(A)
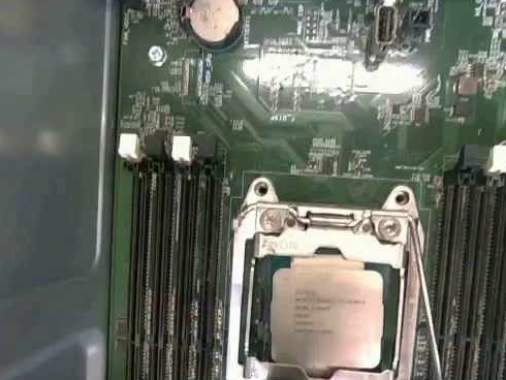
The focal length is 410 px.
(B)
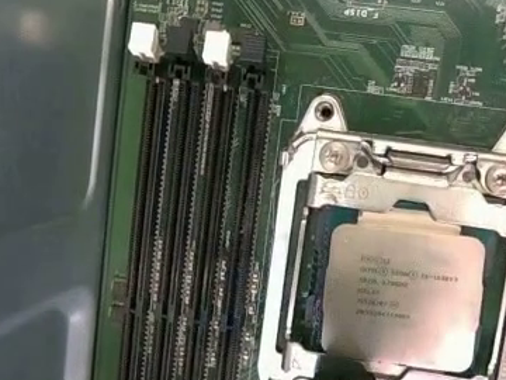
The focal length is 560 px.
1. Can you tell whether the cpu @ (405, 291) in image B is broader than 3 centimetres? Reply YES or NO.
YES.
